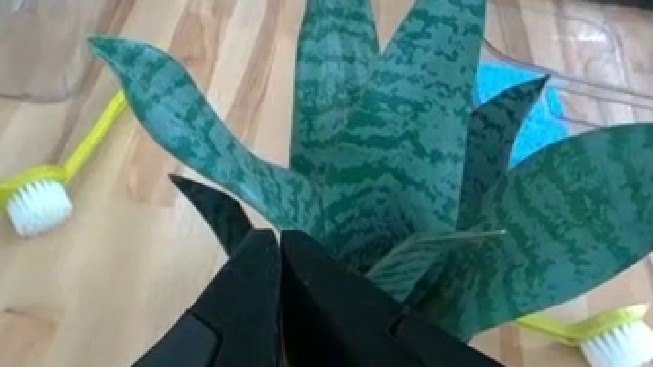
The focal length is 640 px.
point (364, 188) depth (from camera)	220 mm
range to point (32, 8)	384 mm
point (79, 282) camera range	365 mm
point (347, 2) compared to point (462, 149), nearer	point (462, 149)
distance camera to point (386, 161)	218 mm
